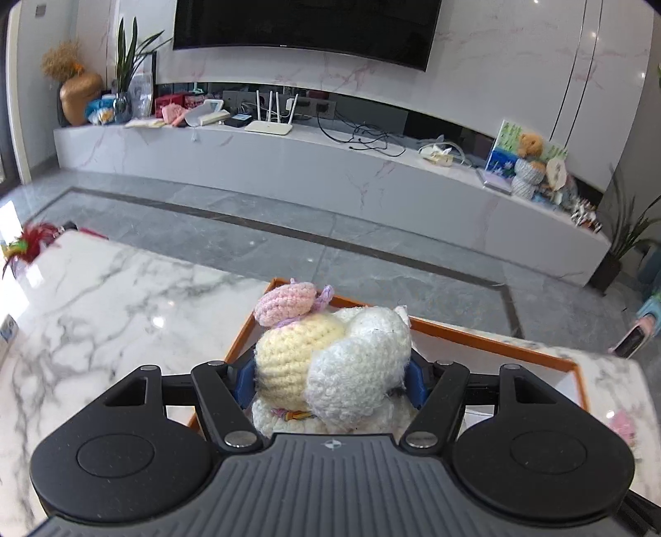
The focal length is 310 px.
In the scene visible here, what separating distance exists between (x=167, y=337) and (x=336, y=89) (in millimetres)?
1317

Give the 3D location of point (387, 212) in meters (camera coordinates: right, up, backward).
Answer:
(0.239, 0.276, -1.302)

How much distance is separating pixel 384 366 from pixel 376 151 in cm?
123.7

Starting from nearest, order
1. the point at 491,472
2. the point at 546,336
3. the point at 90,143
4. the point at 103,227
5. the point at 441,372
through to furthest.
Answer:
the point at 491,472
the point at 441,372
the point at 546,336
the point at 103,227
the point at 90,143

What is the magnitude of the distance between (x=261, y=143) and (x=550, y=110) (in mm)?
1353

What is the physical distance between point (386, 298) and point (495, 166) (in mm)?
890

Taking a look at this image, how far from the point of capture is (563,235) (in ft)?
3.77

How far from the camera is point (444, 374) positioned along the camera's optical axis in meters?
0.09

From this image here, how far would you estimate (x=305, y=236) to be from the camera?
3.952ft

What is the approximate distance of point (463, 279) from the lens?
45.52 inches

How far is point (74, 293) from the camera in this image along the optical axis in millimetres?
317

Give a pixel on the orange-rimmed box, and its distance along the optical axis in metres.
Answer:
(496, 343), 0.221 metres

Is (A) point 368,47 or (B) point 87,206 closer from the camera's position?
(A) point 368,47

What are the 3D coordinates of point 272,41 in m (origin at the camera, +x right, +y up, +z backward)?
(-0.257, 1.003, -1.023)

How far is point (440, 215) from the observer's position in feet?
4.12

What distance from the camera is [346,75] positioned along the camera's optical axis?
3.838 feet

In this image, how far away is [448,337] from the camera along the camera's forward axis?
229 mm

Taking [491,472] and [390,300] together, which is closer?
[491,472]
